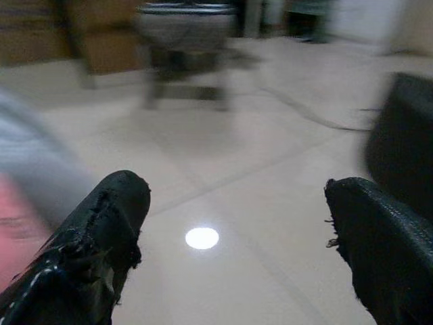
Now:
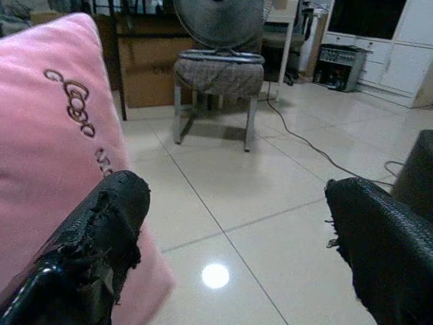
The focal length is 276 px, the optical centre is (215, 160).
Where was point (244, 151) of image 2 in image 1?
[220, 110]
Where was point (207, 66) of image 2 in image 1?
[173, 20]
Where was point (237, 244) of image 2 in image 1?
[222, 202]
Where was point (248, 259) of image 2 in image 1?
[234, 214]
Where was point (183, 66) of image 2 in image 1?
[148, 21]
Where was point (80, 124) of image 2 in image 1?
moved
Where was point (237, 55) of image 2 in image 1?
[203, 7]
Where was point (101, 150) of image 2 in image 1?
moved
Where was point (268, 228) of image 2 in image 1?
[251, 183]
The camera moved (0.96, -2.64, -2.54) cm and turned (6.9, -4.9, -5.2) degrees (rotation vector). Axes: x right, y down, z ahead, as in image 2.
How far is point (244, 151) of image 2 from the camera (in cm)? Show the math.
Match in image 1: (220, 110)
Lens distortion: small
With the camera's turn undone = (220, 110) rotated by (-6.9, 4.9, 5.2) degrees = (246, 145)
Shift in y = 145 - 151 = -6 px, too small to triangulate
Depth ≈ 139.4 cm
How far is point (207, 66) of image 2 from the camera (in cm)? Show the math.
Match in image 1: (173, 20)
Lens distortion: small
With the camera's turn undone = (173, 20) rotated by (-6.9, 4.9, 5.2) degrees = (209, 58)
Shift in y = 58 - 66 = -8 px, too small to triangulate
Depth ≈ 121.1 cm
